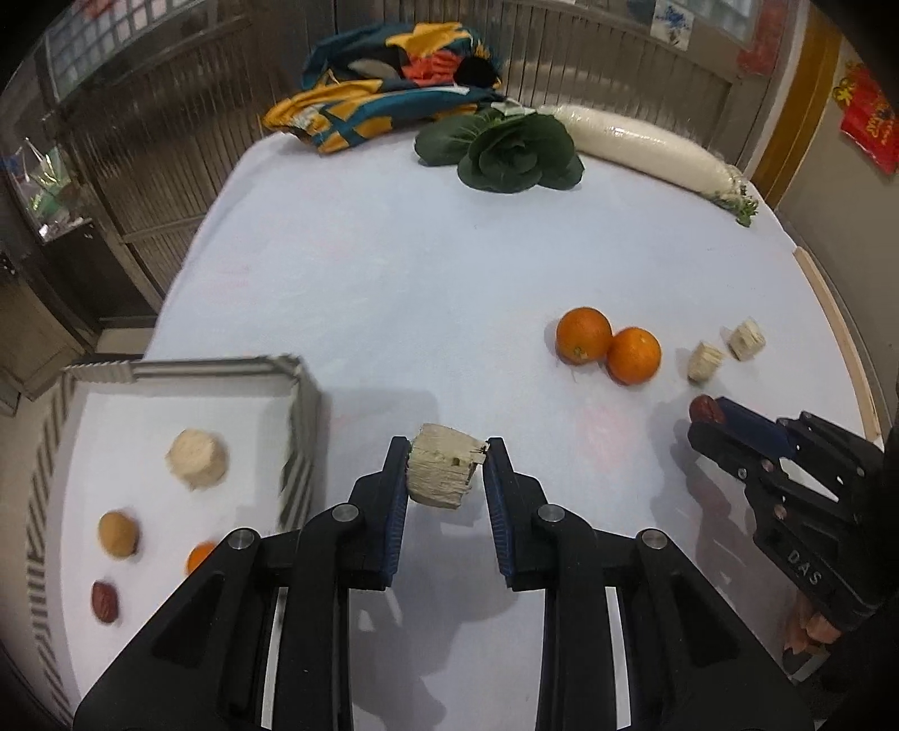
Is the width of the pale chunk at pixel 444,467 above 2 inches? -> no
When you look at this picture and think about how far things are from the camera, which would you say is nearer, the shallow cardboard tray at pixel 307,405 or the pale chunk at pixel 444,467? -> pale chunk
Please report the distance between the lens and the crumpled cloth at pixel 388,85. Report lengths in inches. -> 11.9
